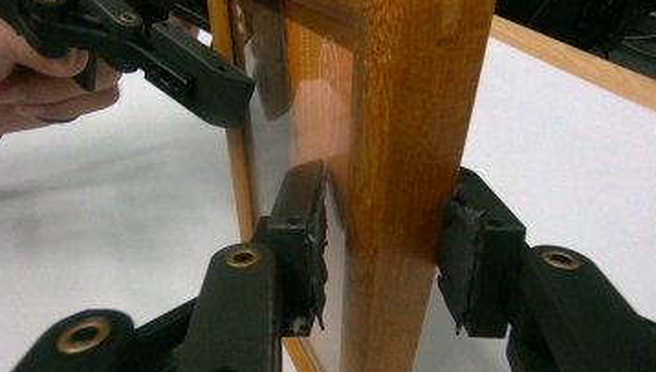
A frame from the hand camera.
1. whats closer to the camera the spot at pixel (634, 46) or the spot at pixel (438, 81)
spot at pixel (438, 81)
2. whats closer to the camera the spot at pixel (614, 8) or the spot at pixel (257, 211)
spot at pixel (257, 211)
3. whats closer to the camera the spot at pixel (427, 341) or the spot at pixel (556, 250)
spot at pixel (556, 250)
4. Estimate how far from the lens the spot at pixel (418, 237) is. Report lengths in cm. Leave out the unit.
9.0
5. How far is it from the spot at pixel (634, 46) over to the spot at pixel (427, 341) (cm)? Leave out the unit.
201.1
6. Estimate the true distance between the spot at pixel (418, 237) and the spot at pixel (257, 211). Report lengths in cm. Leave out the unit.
10.7
